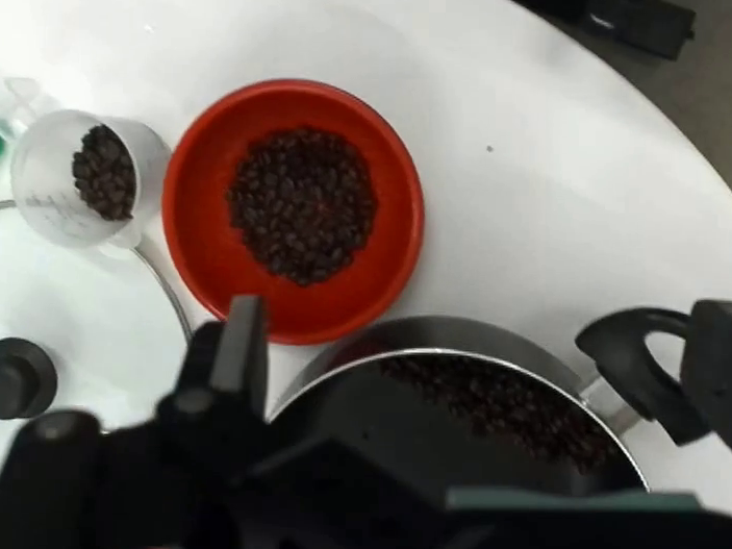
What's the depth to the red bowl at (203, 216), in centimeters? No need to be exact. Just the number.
46
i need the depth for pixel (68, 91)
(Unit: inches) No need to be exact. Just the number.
20
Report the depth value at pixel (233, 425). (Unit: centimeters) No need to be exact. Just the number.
11
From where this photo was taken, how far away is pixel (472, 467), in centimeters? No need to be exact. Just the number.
53
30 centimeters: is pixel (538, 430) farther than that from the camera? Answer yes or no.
Yes
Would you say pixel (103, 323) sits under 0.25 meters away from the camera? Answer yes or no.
No
